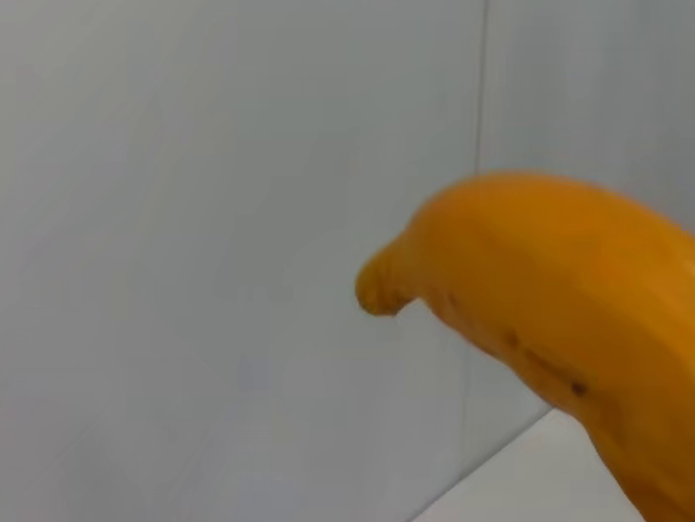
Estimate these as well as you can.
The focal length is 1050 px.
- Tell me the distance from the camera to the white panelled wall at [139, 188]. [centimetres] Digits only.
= 37.6
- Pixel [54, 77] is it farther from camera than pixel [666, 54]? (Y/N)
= N
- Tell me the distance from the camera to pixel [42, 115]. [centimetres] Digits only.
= 33.4
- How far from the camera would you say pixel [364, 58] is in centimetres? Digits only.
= 48.5
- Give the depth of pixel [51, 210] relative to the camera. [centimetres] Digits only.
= 34.3
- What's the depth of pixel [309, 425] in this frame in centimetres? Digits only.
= 50.0
